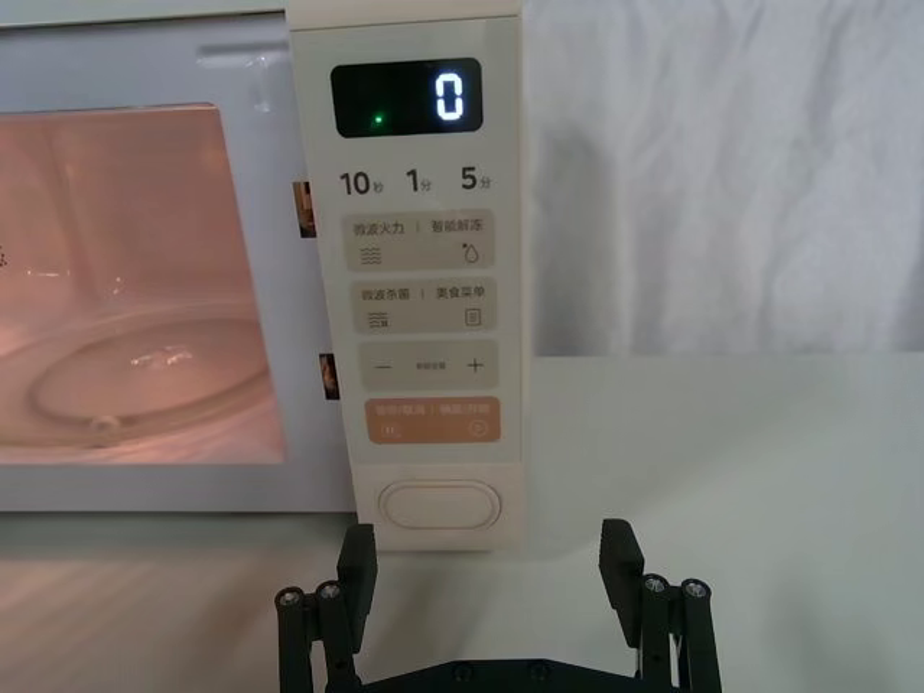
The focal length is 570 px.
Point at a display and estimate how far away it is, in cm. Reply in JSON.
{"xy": [422, 97], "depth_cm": 19.9}
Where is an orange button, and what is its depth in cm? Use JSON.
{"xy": [422, 419], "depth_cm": 25.1}
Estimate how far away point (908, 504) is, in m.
0.319
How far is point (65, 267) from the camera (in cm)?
51.2
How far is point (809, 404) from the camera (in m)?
0.421
